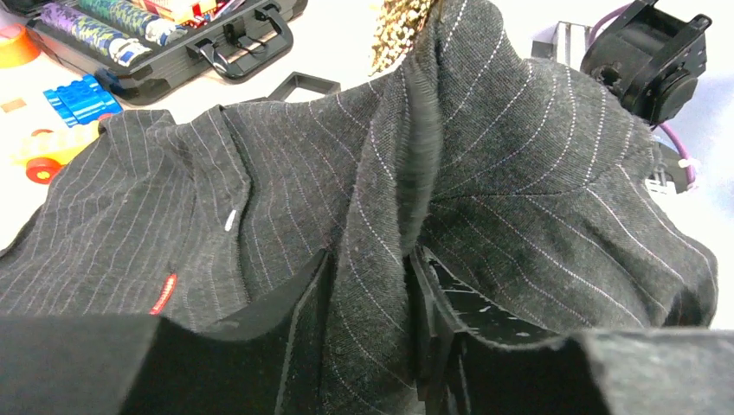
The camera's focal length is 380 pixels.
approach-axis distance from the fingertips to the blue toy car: 28 cm.
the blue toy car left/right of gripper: Left.
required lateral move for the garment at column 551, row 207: Right.
